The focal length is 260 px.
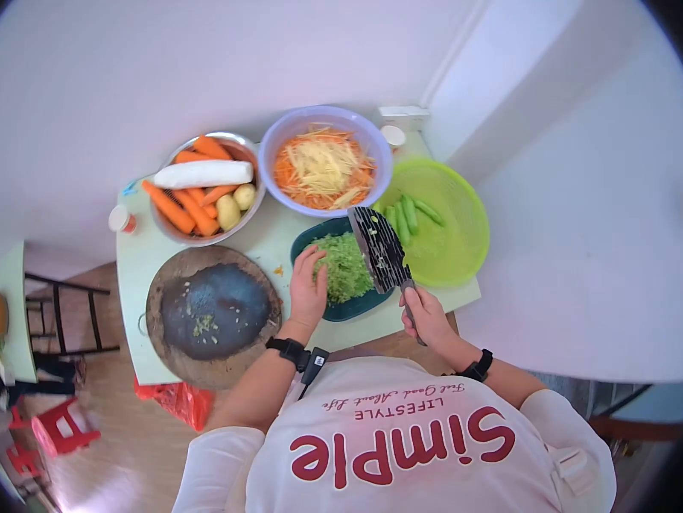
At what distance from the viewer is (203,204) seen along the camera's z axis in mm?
530

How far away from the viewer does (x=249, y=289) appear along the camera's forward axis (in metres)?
0.55

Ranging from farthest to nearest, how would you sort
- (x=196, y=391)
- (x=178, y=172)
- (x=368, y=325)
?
(x=196, y=391)
(x=368, y=325)
(x=178, y=172)

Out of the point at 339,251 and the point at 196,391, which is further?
the point at 196,391

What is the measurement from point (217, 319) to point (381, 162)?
53.3cm

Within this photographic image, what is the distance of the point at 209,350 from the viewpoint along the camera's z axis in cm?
50.5

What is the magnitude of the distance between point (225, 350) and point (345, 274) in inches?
12.86

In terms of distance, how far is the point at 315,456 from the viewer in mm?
182

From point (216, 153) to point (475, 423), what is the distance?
2.299ft

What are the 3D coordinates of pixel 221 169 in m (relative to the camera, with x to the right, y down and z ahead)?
(-0.267, -0.194, 0.518)

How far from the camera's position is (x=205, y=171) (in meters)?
0.51

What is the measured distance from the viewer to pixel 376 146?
1.999 feet

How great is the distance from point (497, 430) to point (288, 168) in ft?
2.06

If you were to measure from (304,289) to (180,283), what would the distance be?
322 millimetres

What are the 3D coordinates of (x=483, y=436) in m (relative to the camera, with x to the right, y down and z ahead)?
(0.136, 0.168, 0.174)

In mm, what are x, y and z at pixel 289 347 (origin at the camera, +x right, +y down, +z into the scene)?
(-83, 148, 402)

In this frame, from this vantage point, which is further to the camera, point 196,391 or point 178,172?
point 196,391

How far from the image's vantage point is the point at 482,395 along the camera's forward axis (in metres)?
0.23

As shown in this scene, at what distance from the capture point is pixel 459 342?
0.37 metres

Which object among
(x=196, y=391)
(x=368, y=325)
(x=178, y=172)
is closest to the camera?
(x=178, y=172)

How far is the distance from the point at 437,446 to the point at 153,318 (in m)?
0.62

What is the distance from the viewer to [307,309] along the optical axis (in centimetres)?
43.8
